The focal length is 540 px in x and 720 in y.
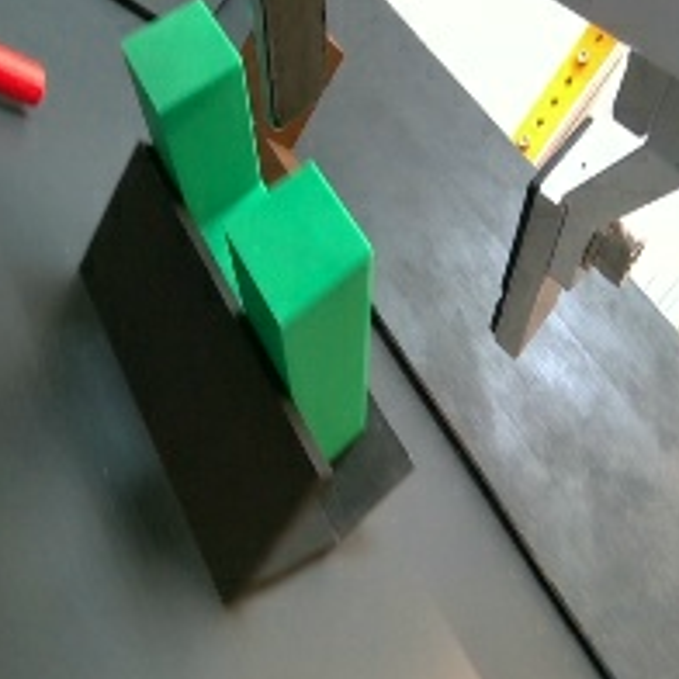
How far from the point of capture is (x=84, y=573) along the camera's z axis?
0.148m

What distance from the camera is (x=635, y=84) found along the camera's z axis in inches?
3.37

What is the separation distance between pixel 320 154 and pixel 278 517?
13.80 inches

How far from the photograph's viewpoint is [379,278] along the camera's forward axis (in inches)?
16.73

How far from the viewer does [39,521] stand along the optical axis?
148 millimetres

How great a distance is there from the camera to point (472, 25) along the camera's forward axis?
568mm

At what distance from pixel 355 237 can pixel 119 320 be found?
104 millimetres

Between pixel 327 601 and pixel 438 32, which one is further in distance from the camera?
pixel 438 32

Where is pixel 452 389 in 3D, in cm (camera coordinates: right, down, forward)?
(8.1, 2.7, 39.0)

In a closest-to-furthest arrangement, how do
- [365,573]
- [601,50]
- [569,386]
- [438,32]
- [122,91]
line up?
[365,573], [122,91], [569,386], [601,50], [438,32]

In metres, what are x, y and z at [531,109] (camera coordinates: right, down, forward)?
(0.196, -0.176, 0.536)

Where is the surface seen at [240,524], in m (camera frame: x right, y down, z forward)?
(-0.030, 0.043, 0.171)

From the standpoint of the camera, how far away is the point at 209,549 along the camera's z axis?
177 millimetres

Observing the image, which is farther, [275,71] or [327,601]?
[327,601]

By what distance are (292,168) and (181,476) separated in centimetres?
25.0

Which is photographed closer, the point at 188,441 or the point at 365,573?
the point at 188,441

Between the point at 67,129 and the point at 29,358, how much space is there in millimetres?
135

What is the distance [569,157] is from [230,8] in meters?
0.524

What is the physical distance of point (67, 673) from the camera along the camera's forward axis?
0.431 feet

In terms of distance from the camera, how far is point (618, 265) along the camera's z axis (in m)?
0.098

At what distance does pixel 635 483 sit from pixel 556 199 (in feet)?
1.088

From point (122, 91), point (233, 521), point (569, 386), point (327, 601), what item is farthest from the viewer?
point (569, 386)

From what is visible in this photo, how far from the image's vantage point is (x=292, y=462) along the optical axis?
0.161m
